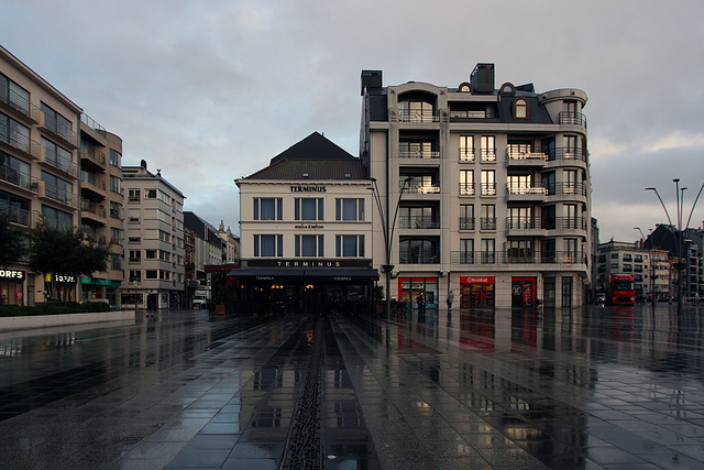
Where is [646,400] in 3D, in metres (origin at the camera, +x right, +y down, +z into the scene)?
(4.13, 2.32, 7.33)

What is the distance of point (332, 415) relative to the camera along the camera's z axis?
648 centimetres

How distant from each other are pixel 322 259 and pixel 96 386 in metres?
35.3

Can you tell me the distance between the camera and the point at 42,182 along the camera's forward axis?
124 feet

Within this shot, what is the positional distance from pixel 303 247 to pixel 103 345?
2804 cm

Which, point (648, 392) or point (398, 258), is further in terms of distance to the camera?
point (398, 258)

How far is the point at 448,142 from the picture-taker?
47.2 m

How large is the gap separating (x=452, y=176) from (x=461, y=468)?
4530 centimetres

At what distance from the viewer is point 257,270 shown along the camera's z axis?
136 feet

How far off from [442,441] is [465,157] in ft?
149

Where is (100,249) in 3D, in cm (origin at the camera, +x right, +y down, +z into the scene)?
(-1490, 85, 3095)

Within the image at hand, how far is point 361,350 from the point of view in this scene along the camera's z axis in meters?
14.4

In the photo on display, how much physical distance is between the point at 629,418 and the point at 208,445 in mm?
4858

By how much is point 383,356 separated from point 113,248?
49.4 meters

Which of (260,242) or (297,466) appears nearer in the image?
(297,466)

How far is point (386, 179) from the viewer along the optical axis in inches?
1845

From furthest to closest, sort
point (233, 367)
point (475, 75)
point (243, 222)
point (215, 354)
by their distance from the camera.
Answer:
point (475, 75) > point (243, 222) > point (215, 354) > point (233, 367)

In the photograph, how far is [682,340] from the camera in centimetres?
1672

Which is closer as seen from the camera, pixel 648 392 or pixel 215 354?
pixel 648 392

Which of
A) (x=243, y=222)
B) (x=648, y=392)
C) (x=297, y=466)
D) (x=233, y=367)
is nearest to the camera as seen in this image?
(x=297, y=466)

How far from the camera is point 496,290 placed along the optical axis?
4834 centimetres

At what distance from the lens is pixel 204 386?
28.0 ft

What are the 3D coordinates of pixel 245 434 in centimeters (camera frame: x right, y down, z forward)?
(-114, 214, 562)
